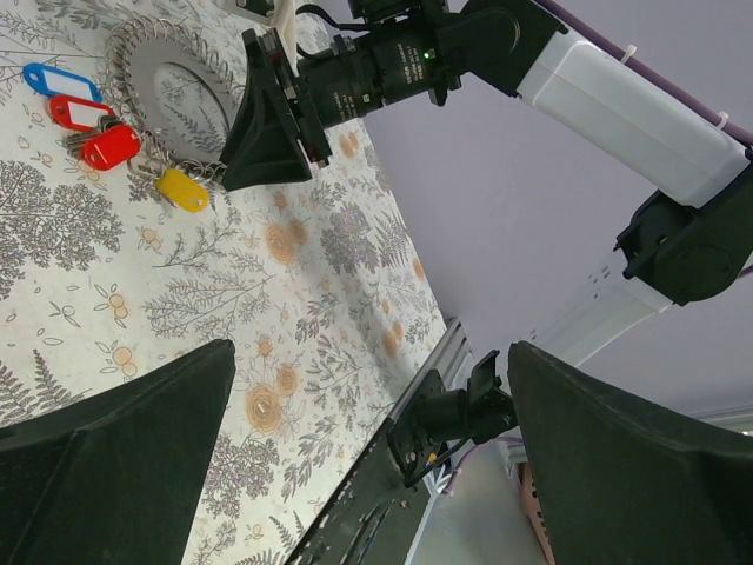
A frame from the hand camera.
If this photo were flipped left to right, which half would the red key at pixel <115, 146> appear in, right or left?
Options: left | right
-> right
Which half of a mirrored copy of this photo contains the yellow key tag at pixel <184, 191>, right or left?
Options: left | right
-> right
